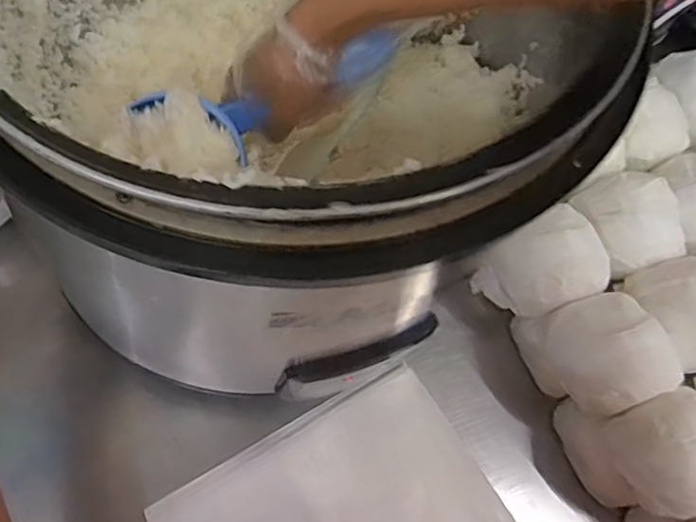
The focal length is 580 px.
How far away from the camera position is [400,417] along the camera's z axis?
0.501 metres

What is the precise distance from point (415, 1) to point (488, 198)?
0.108 meters

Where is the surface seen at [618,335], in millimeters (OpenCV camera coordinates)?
(194, 54, 477)

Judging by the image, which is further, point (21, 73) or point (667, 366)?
point (667, 366)

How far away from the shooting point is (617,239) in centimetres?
52.9

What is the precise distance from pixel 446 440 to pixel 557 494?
3.84 inches

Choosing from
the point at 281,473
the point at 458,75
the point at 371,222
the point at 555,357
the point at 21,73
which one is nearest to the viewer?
the point at 371,222

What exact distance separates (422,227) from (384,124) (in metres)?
0.177

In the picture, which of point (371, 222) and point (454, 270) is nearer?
point (371, 222)

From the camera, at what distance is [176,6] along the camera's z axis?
1.541 ft

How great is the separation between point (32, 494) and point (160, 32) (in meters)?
0.395

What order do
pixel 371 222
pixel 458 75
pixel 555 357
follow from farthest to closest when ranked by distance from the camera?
pixel 555 357 > pixel 458 75 > pixel 371 222

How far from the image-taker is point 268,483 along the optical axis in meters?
0.454

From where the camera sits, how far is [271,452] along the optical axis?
18.37 inches

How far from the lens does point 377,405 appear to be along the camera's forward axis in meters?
0.498

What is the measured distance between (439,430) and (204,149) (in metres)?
0.316

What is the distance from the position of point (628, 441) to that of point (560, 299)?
4.36 inches

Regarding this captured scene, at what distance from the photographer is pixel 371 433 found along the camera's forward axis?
1.609ft

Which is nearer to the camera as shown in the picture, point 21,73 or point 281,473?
point 21,73

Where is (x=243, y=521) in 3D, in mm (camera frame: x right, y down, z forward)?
(-81, 199, 441)

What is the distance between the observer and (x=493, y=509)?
0.499m

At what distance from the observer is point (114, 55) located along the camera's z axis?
453 millimetres

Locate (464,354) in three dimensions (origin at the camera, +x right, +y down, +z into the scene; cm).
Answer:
(9.9, 8.3, 55.0)
